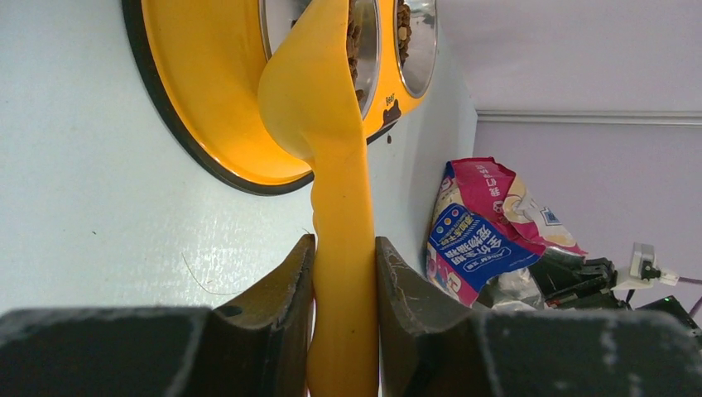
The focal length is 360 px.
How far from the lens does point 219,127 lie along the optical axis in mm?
205

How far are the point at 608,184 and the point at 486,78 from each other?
0.43 metres

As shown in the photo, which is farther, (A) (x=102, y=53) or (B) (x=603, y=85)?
(B) (x=603, y=85)

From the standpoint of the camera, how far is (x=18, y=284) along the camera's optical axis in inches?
5.35

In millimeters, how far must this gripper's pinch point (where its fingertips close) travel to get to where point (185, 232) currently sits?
105

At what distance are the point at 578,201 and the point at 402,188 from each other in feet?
2.18

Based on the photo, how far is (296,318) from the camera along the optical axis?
0.08 metres

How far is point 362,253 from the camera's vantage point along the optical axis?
120 millimetres

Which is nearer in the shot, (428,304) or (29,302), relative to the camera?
(428,304)

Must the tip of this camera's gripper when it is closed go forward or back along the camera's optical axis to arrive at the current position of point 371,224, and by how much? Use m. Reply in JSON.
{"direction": "back", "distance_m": 0.022}

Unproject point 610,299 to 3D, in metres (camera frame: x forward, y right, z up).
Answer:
(0.515, 0.376, -0.147)

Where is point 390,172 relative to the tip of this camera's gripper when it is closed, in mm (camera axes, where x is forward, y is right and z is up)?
(310, 50, 52)

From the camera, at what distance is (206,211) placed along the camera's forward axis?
211 mm

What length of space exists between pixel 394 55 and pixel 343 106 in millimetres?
207

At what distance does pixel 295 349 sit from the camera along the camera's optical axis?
0.08 meters

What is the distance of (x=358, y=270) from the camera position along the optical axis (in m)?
0.12

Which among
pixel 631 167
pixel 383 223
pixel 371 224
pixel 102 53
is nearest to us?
pixel 371 224

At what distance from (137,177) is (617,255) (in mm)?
1047

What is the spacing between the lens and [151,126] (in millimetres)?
175

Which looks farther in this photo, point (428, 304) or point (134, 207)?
point (134, 207)

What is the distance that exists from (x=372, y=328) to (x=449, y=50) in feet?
2.15

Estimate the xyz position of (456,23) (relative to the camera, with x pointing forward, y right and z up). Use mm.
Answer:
(606, 177, 302)

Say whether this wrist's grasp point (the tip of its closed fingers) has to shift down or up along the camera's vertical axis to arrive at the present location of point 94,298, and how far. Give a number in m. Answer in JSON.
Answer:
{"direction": "down", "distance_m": 0.027}

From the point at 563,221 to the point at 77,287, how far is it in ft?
3.39

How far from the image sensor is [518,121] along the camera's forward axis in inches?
39.61

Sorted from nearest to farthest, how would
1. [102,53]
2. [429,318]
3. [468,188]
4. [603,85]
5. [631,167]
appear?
1. [429,318]
2. [102,53]
3. [468,188]
4. [603,85]
5. [631,167]

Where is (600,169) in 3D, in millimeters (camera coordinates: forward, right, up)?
(910, 638, 78)
